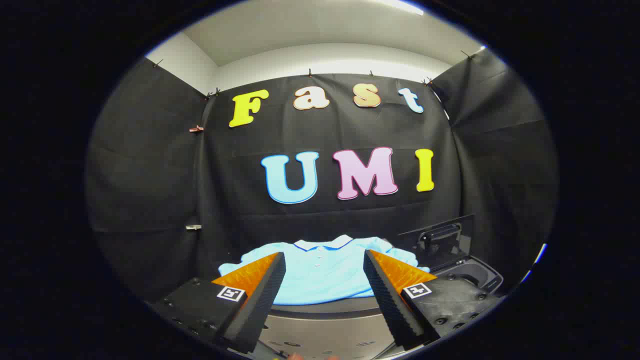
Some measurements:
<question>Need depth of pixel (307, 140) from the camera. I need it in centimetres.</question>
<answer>Roughly 94.7 cm</answer>
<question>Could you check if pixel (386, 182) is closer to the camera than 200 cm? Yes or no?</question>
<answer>Yes</answer>
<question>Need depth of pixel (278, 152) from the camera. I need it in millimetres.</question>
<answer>Roughly 931 mm</answer>
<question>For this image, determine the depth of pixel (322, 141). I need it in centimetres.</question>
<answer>Roughly 95.3 cm</answer>
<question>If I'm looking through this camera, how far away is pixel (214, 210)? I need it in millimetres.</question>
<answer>Roughly 870 mm</answer>
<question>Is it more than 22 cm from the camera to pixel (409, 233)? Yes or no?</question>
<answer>Yes</answer>
